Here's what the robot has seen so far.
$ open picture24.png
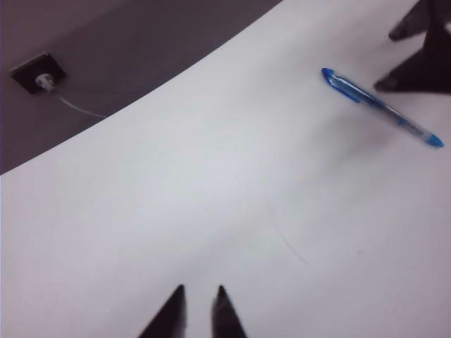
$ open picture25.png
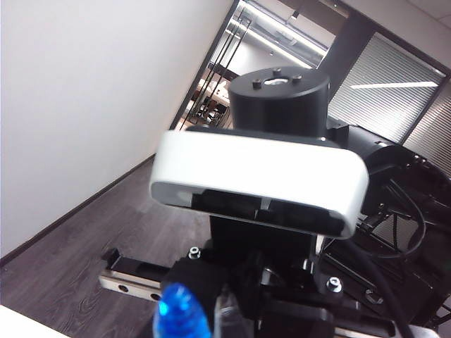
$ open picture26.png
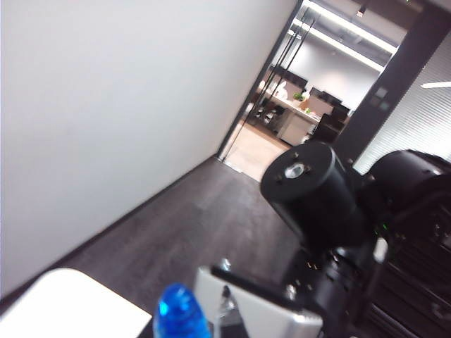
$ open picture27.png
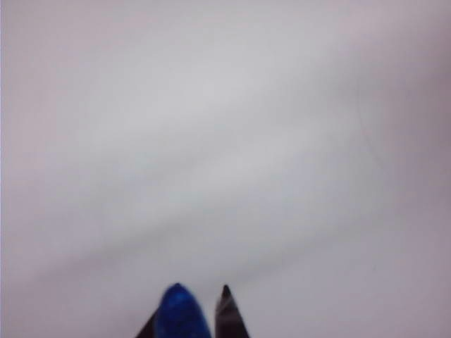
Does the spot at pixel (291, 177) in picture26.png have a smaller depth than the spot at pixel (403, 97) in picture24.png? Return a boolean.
true
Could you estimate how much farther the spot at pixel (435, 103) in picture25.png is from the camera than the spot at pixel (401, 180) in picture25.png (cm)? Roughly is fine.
209 cm
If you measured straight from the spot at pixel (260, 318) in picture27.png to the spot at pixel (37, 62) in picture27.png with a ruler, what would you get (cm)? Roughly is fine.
26 cm
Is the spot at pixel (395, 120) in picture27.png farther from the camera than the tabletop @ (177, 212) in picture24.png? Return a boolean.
false
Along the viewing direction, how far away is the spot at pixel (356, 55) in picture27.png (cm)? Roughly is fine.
26 cm
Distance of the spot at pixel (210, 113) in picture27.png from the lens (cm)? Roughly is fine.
25 cm
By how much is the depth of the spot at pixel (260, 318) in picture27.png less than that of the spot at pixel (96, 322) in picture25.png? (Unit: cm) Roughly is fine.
94 cm
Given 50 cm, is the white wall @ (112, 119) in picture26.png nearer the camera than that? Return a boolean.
false
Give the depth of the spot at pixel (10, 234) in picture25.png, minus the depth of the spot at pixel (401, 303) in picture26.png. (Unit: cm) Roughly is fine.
-69 cm
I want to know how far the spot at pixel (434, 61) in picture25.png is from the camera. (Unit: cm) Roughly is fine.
227 cm
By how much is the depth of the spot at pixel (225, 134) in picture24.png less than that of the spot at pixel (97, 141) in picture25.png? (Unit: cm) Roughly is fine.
96 cm
